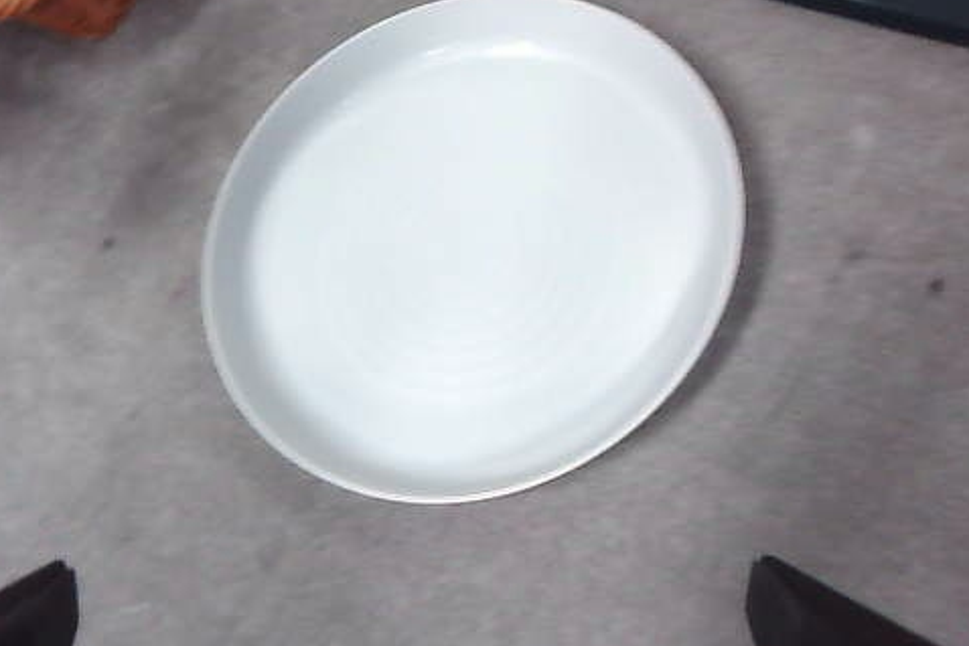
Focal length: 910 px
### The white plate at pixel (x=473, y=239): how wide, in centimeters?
It's about 18.8 cm across.

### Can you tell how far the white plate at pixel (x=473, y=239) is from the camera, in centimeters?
About 32.4 cm from the camera.

